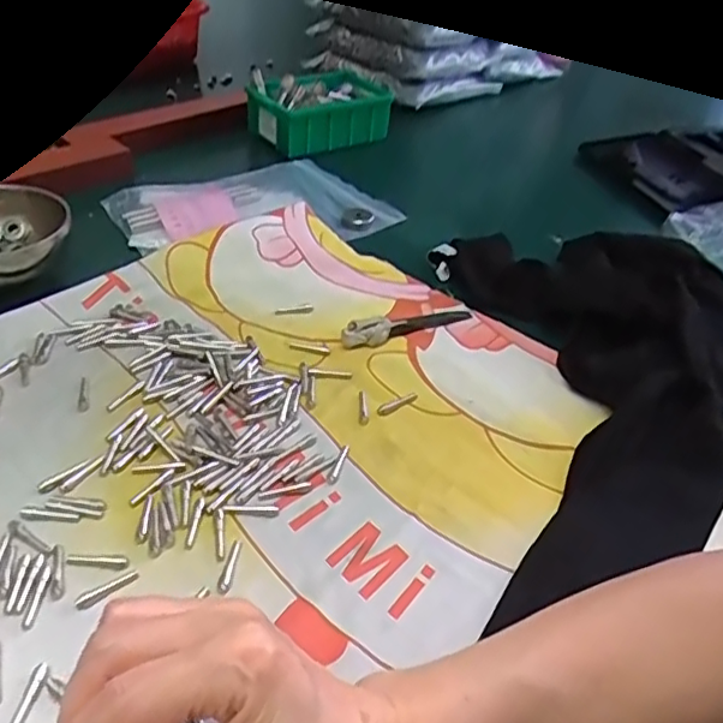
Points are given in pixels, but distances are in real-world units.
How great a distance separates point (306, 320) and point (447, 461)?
0.163 m

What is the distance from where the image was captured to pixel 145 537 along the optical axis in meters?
0.344

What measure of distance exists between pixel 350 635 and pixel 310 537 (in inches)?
2.24

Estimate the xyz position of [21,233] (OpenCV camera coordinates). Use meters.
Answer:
(-0.261, -0.098, 0.526)

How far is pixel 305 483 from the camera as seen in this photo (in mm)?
378

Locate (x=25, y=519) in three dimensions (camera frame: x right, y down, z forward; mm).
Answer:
(-170, 80, 347)

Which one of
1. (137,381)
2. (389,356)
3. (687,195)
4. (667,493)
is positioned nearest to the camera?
(667,493)

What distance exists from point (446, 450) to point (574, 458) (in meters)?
0.075

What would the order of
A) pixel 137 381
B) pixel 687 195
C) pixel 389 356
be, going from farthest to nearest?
pixel 687 195 > pixel 389 356 > pixel 137 381

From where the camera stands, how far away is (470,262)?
55.4cm

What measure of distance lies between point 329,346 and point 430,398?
0.272 feet

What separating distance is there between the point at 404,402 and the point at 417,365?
0.046 meters

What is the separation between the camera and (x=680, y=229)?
0.642 meters

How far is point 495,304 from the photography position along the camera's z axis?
534mm

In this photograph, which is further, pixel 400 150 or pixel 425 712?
pixel 400 150

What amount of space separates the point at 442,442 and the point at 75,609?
214 mm

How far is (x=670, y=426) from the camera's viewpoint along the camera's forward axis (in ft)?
1.337

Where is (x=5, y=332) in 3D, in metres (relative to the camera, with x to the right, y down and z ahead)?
(-0.236, -0.019, 0.454)

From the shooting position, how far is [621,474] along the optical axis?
1.291ft

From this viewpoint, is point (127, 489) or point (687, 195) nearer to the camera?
point (127, 489)

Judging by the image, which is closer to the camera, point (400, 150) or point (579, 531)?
point (579, 531)

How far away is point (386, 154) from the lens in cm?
78.6

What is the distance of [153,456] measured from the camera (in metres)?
0.388
